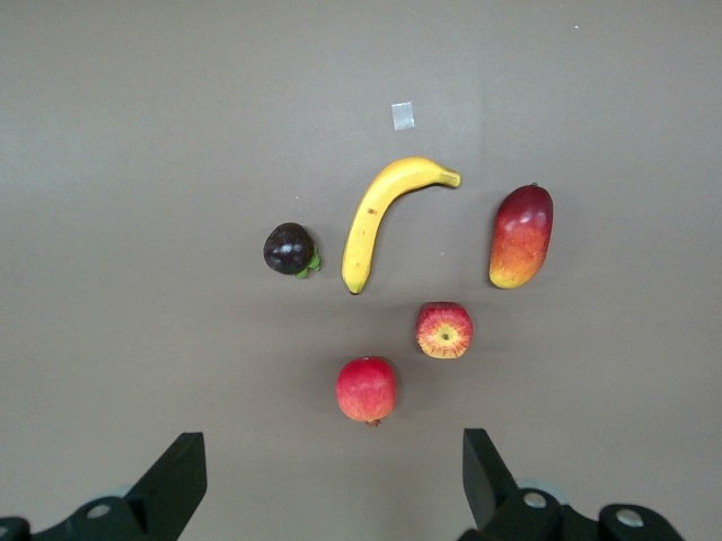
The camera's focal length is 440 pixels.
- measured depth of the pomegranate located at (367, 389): 20.3 inches.
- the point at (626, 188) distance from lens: 20.1 inches.
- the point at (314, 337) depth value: 22.8 inches.
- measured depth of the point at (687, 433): 21.9 inches.
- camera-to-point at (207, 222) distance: 22.1 inches.
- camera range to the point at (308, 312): 22.5 inches.
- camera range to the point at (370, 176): 21.0 inches.
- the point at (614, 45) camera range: 19.1 inches.
